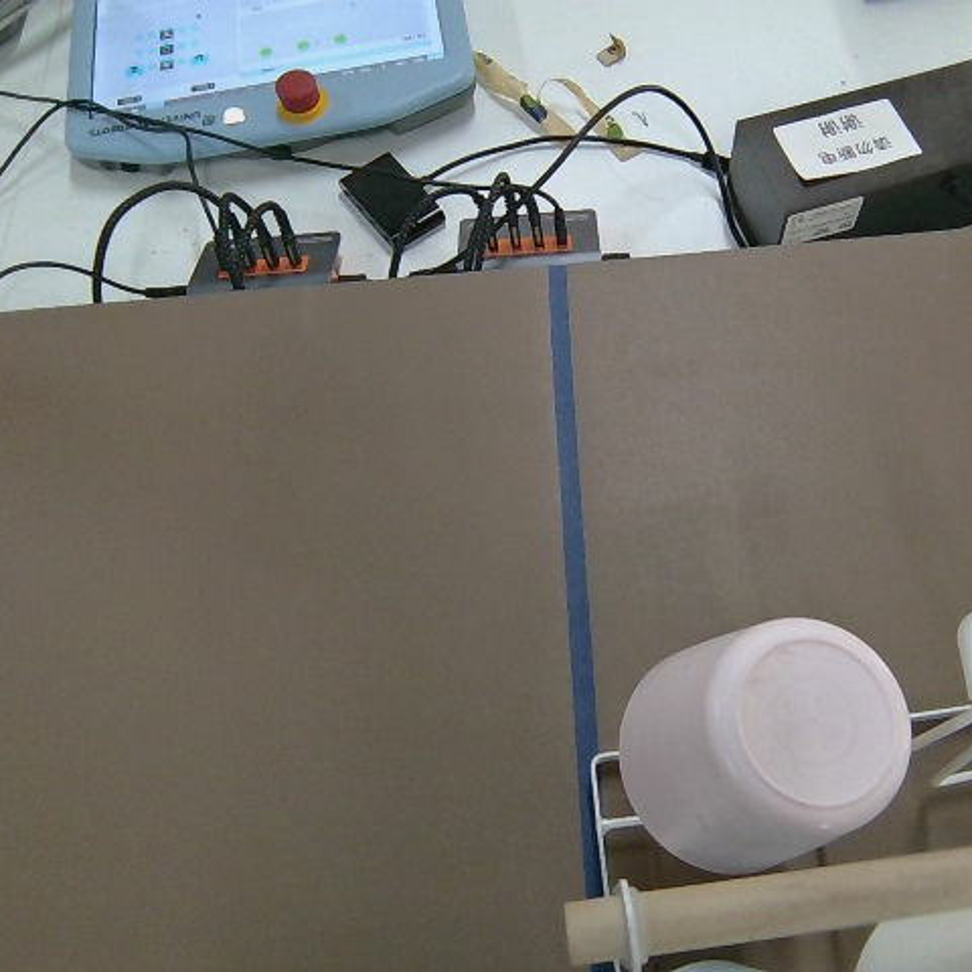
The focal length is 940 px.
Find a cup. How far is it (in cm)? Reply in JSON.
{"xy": [766, 734], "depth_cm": 24.7}
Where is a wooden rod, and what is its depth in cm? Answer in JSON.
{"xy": [843, 896], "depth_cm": 21.4}
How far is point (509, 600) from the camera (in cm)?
43.3
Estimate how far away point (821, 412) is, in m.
0.47
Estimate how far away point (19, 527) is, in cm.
45.8
